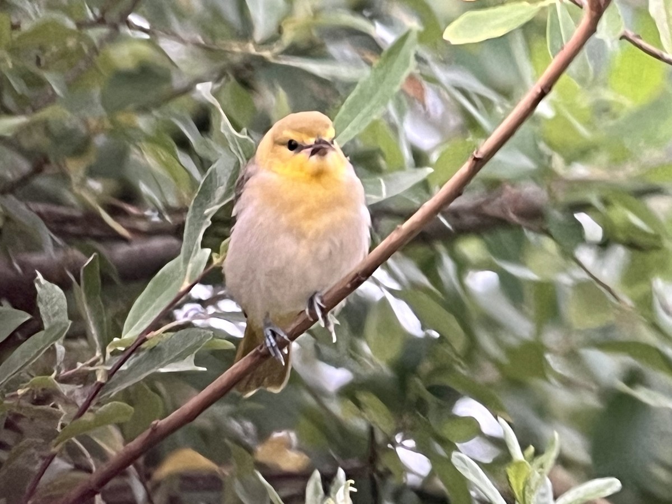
From the viewpoint of this photo, the bird seen at <292, 236> is 48 centimeters away.
The distance from the camera to the narrow leaf seen at <376, 88> is 39 centimeters.
As for pixel <336, 191> and the green leaf seen at <204, 214>, the farther away is pixel <336, 191>.
In this image, the depth of pixel <243, 216> is roughly 48 centimeters.
